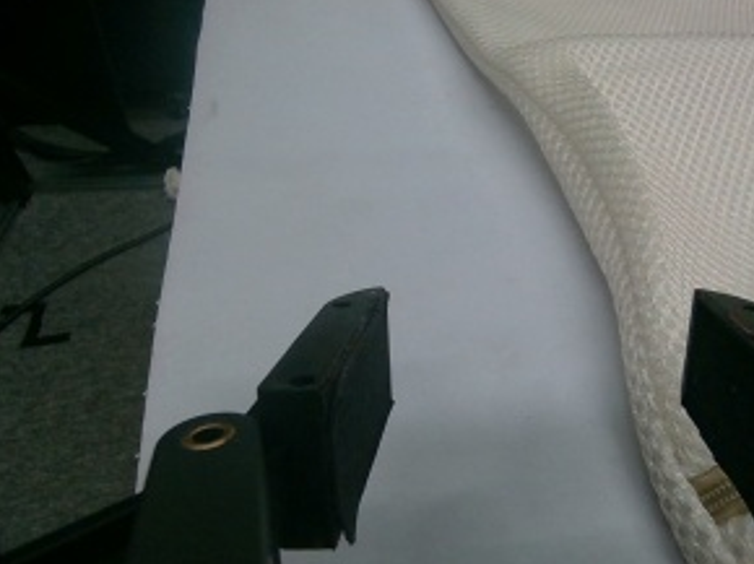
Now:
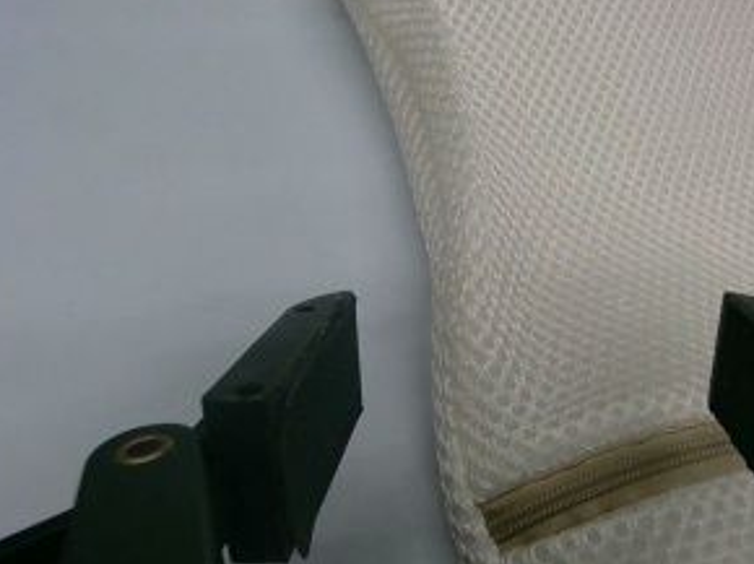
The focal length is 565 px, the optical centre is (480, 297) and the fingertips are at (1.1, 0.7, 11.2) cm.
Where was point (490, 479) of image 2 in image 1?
[698, 454]
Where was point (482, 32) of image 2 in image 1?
[627, 105]
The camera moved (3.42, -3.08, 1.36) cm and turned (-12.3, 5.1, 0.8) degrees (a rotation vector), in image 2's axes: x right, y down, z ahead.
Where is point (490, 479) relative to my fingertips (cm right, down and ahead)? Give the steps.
Same point in image 1: (698, 454)
Lens distortion: small
Corrected for the turn = (698, 454) rotated by (12.3, -5.1, -0.8) degrees = (637, 324)
Parallax in y = 324 - 479 = -155 px
Pixels from centre = 324 - 297 = 27 px
Depth = (focal length × move down - pixels from centre × move ahead) / parallax = (565 × (-3.08) - 27 × 1.36) / (-155) = (-1740.2 - 36.72) / (-155) = -1776.92 / (-155) = 11.5 cm
Right of the camera = (x - centre x) × depth / focal length = (490 - 480) × 11.5 / 565 = 0.2 cm
Down from the camera = (y - centre y) × depth / focal length = (479 - 297) × 11.5 / 565 = 3.7 cm
Offset = (right, down, depth) - fingertips = (0.2, 3.7, 11.5) - (1.1, 0.7, 11.2) = (-0.9, 3.0, 0.3) cm
If I closed now, would that point be between the fingertips? no
